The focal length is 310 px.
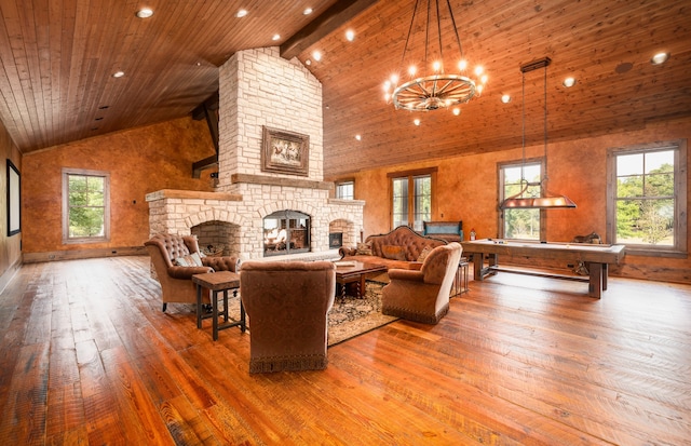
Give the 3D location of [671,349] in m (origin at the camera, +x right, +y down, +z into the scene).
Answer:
(2.91, 1.13, 2.82)

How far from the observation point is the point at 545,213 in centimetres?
711

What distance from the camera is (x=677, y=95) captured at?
514cm

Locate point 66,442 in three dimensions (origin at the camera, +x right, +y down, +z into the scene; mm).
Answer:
(-1480, 1162, 1669)

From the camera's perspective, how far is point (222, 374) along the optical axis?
240 cm

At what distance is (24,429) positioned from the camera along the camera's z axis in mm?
1769

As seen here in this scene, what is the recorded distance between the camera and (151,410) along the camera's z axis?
1938mm

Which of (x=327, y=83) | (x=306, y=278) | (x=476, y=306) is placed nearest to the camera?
(x=306, y=278)

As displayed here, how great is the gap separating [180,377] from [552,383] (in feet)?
8.88

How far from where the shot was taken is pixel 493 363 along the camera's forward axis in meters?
2.56

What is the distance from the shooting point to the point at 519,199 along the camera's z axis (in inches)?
190

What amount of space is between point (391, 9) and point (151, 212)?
562 cm

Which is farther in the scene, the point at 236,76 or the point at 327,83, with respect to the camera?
the point at 327,83

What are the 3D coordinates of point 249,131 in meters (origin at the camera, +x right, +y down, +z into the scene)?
(-1.91, -1.83, 6.28)

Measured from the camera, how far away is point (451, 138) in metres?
7.76

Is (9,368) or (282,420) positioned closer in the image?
(282,420)

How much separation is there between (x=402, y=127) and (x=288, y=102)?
9.44 ft

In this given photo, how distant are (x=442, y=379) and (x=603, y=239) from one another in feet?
20.1

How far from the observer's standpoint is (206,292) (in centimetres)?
371

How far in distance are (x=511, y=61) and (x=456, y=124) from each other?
2019mm

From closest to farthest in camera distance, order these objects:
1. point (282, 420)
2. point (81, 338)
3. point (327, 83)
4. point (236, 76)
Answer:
point (282, 420) < point (81, 338) < point (236, 76) < point (327, 83)

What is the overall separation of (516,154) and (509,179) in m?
0.61

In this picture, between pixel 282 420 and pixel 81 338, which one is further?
pixel 81 338
